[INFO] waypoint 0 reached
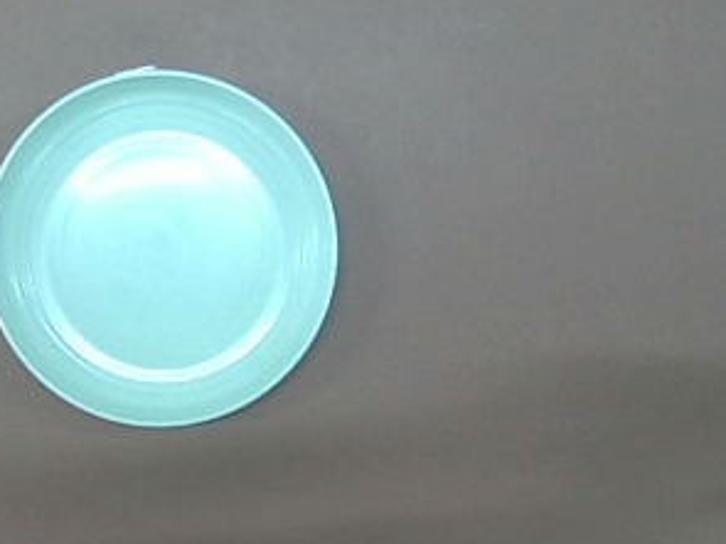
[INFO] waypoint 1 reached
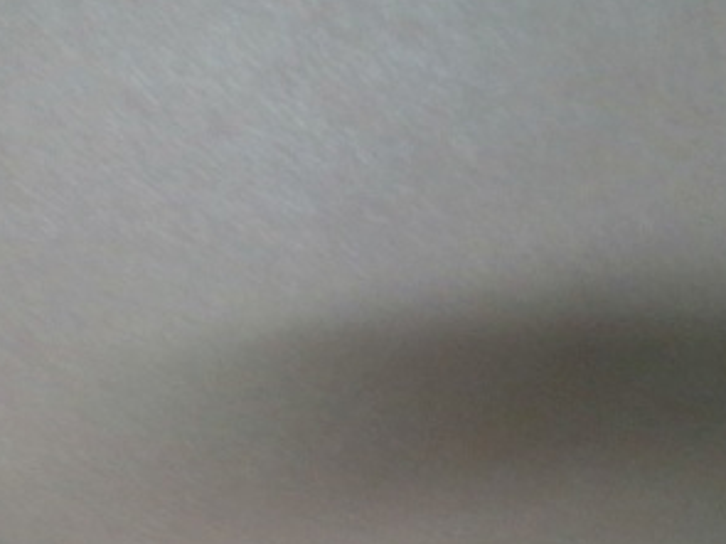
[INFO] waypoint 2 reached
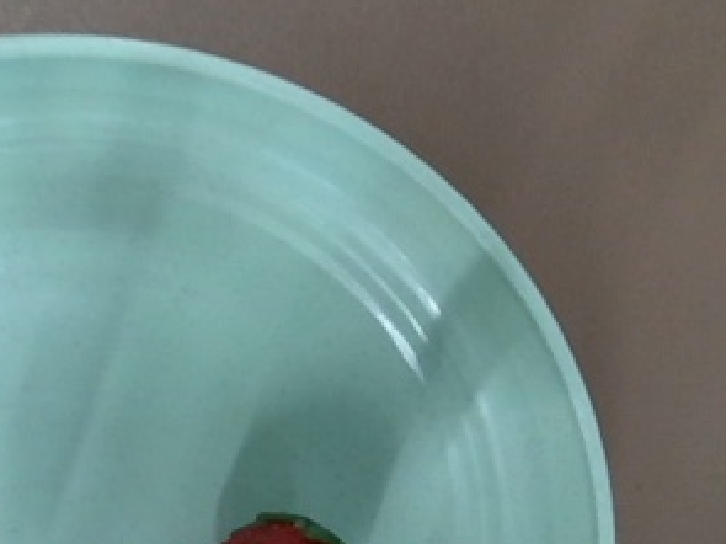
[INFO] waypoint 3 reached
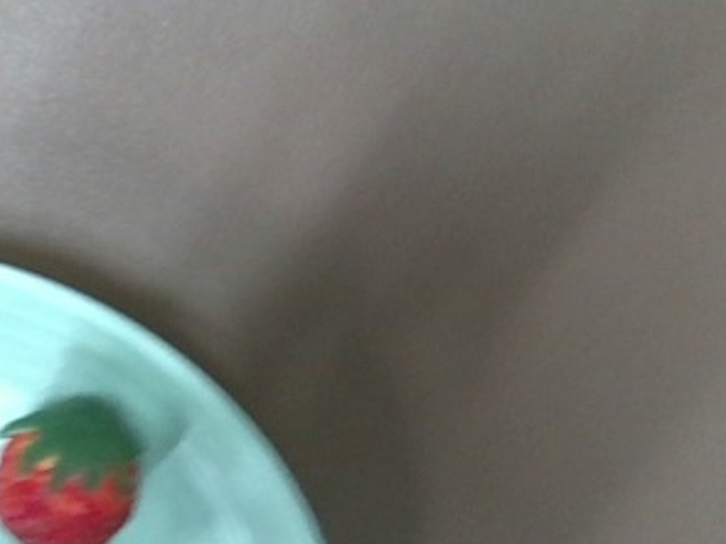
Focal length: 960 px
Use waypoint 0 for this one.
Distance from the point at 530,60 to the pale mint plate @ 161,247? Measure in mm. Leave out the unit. 234
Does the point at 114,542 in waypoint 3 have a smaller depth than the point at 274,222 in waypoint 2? no
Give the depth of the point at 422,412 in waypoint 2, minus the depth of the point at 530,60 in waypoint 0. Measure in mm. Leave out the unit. -387
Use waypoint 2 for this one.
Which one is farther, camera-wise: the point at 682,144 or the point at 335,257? point at 682,144
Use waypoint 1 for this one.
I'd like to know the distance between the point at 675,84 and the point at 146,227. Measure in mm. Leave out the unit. 80
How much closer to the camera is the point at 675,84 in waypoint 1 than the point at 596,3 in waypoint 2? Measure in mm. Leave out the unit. 60
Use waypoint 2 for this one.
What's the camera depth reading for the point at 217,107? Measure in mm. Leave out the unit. 160
